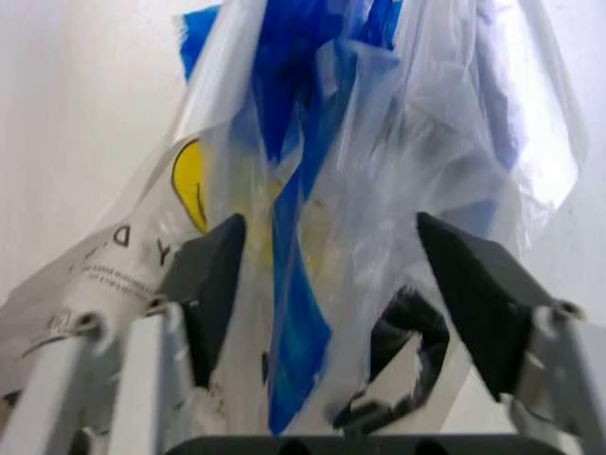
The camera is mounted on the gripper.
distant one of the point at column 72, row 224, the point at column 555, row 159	the point at column 72, row 224
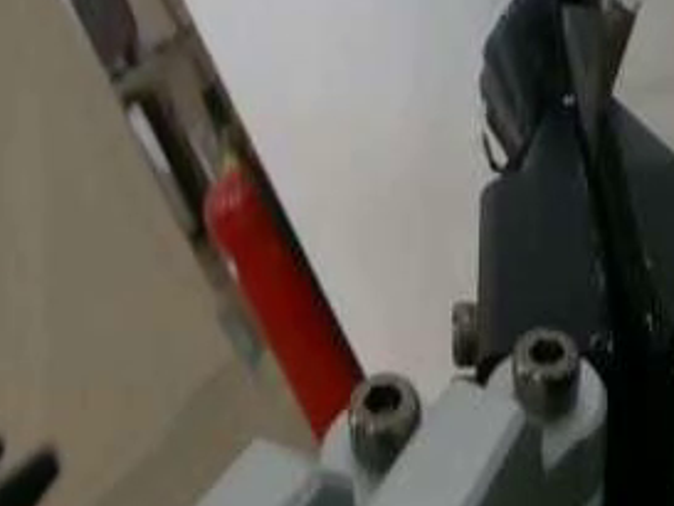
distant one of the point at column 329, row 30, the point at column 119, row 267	the point at column 119, row 267
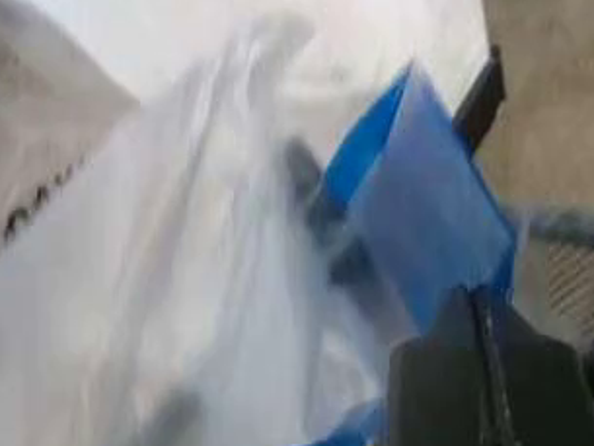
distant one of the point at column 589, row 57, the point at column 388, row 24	the point at column 589, row 57
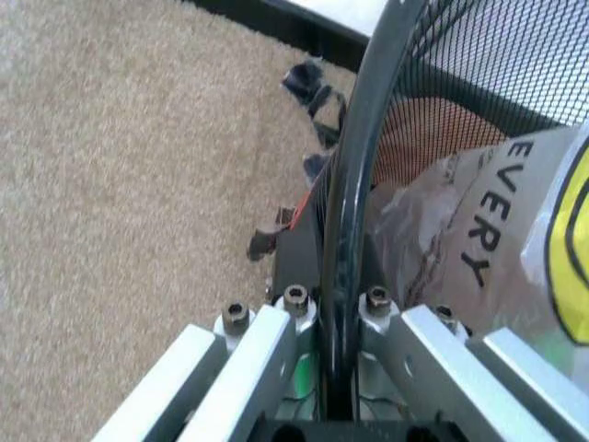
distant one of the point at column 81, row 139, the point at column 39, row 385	the point at column 81, row 139
